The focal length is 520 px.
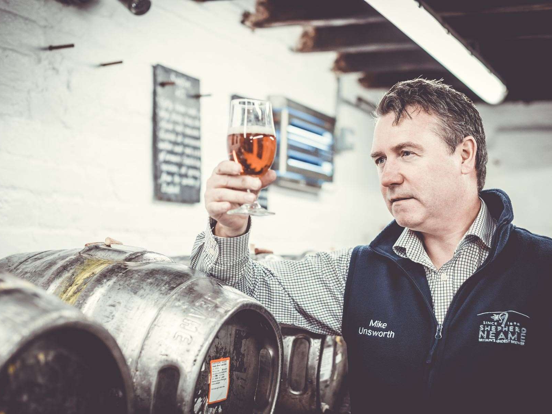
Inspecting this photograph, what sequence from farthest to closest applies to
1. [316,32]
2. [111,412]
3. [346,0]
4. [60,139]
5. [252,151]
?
[316,32] > [346,0] > [60,139] > [252,151] > [111,412]

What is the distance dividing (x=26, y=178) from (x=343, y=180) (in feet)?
11.4

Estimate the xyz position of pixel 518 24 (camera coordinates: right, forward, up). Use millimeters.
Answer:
(1813, 3879, 1363)

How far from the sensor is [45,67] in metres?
2.34

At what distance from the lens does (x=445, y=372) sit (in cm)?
165

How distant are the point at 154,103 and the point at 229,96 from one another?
76 centimetres

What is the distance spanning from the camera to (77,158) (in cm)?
250

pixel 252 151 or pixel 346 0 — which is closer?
pixel 252 151

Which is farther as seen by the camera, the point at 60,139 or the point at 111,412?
the point at 60,139

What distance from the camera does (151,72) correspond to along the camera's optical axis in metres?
2.93

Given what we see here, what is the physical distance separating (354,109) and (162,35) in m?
2.84

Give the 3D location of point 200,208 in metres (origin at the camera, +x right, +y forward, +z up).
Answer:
(-0.48, 3.31, -0.01)

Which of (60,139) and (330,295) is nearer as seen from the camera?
(330,295)

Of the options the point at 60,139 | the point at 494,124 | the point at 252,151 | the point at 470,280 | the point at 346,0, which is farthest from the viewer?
the point at 494,124

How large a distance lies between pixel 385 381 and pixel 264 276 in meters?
0.54

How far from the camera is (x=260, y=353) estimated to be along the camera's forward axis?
153 cm

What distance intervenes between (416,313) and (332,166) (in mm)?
3158

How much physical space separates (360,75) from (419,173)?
157 inches

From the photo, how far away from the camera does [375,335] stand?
1.81 meters

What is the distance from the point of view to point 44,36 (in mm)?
2344

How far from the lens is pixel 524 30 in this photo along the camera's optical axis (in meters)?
3.85

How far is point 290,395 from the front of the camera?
86.5 inches

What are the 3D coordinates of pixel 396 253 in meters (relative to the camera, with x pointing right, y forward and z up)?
(0.44, 1.91, -0.17)
